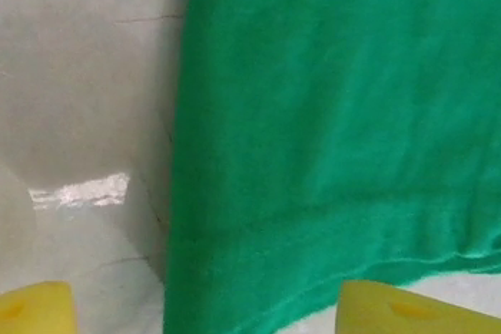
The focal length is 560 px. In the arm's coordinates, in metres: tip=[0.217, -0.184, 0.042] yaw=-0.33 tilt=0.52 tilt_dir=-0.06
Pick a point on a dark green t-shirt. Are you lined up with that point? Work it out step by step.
Dark green t-shirt: pixel (410, 10)
Going straight down, the gripper lands at: (154, 249)
Error right in the image ≈ 0.061 m
Error up in the image ≈ 0.042 m
Image right, in the arm's axes = (cos(yaw), sin(yaw)) = (cos(-0.33), sin(-0.33)) = (0.946, -0.324)
Image up, in the arm's axes = (-sin(yaw), cos(yaw)) = (0.324, 0.946)
Move = error right × image right + error up × image up = 0.061 × (0.946, -0.324) + 0.042 × (0.324, 0.946) = (0.071, 0.020) m
Target = tip + move = (0.217, -0.184) + (0.071, 0.020) = (0.288, -0.164) m
Distance to move = √(0.071² + 0.020²) = 0.074 m
Lined up (within 0.02 m)? 0.074 ≥ 0.02, so no
